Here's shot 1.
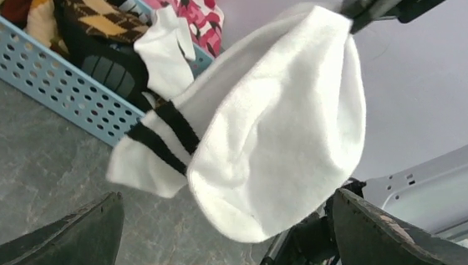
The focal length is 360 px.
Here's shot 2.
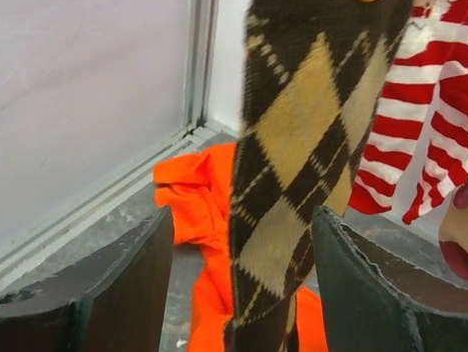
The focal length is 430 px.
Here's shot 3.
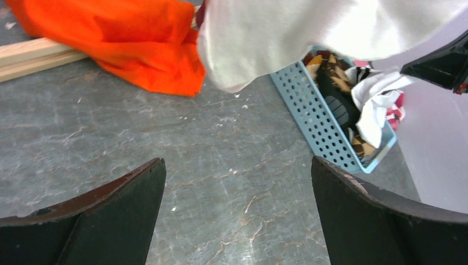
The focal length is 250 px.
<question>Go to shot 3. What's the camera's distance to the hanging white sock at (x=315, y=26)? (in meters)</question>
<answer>0.141m</answer>
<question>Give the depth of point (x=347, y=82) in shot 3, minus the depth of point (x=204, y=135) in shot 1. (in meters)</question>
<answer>0.370m</answer>
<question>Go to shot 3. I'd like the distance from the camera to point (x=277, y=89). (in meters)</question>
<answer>0.521m</answer>
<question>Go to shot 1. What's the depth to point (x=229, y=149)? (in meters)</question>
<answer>0.161m</answer>
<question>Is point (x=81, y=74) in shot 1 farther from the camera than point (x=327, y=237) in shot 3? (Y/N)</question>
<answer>Y</answer>
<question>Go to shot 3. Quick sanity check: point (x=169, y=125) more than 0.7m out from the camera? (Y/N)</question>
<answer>N</answer>
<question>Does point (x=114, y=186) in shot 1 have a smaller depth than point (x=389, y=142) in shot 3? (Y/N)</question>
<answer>Y</answer>
